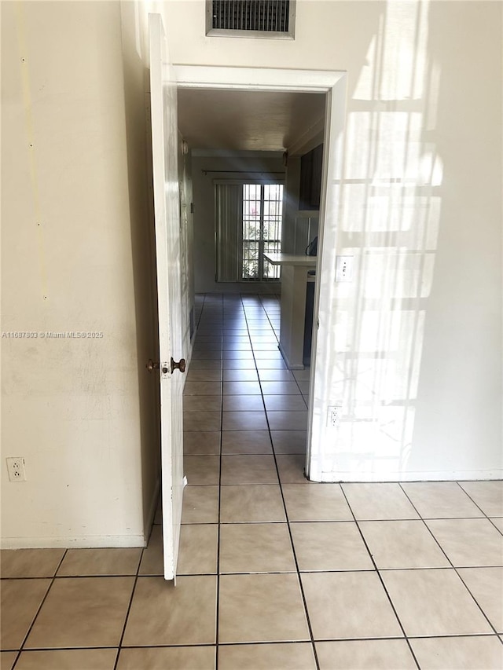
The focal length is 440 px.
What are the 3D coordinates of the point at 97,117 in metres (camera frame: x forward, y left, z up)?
(1.57, 0.54, 0.77)

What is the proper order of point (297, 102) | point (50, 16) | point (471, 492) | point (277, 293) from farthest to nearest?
1. point (277, 293)
2. point (297, 102)
3. point (471, 492)
4. point (50, 16)

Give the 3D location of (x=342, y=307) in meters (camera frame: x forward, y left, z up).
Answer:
(2.23, -0.46, 0.14)

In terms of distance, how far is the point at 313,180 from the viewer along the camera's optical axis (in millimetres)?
4445

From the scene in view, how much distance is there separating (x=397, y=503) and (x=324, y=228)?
145cm

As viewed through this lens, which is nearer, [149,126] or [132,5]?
[132,5]

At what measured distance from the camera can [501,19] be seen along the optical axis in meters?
1.96

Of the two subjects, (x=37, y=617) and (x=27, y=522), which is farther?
(x=27, y=522)

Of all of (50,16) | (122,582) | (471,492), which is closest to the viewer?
(50,16)

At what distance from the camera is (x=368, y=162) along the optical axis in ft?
6.80

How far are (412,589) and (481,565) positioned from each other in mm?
371

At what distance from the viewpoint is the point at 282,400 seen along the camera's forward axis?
138 inches

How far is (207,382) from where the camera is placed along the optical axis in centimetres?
382

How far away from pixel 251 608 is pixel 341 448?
99 cm

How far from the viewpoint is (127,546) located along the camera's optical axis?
196 centimetres

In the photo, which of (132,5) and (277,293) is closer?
(132,5)

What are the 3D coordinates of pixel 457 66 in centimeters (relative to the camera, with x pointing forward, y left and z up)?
(200, -93, 121)

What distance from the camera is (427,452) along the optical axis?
245 cm

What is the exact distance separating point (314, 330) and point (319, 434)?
569 mm

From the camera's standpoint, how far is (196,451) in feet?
9.00

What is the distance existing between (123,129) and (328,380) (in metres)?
1.49

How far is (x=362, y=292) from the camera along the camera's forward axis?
222cm

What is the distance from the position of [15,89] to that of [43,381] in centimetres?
106
